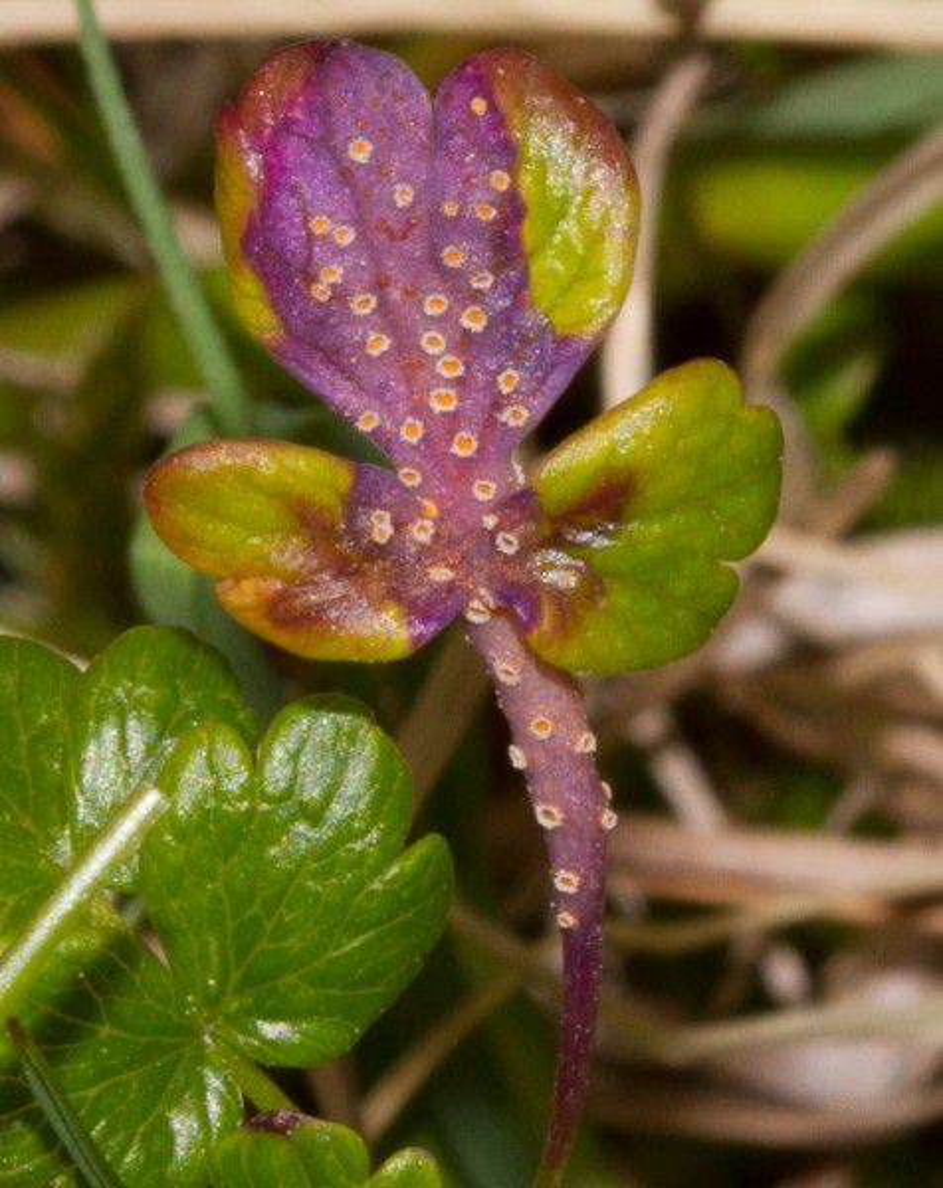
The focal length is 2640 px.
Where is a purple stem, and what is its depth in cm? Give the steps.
Position in the image: (567, 848)
Edge pixels: (508, 614), (559, 1181)
Span in the image = sqrt((559 - 508)**2 + (1181 - 614)**2) = 569 px
Real span ~ 1.4 cm
Depth = focal length * real span / span in the image = 2640 * 1.4 / 569 = 6.5 cm
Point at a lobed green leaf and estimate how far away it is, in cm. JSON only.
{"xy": [294, 880], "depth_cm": 6.3}
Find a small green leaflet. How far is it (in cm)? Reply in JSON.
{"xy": [652, 521], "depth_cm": 6.3}
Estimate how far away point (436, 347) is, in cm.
6.3
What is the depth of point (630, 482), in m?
0.06
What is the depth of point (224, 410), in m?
0.08
